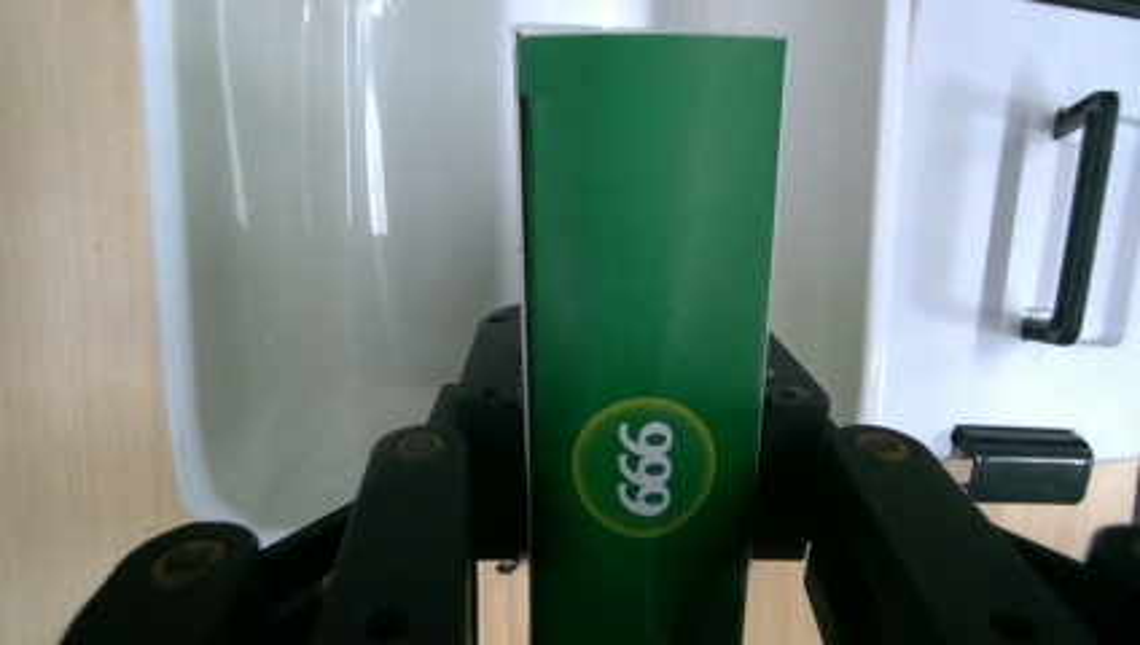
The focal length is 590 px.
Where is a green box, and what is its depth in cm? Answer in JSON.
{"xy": [646, 108], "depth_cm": 6.3}
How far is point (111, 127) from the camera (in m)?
0.237
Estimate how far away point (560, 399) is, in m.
0.070
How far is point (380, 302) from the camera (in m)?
0.258
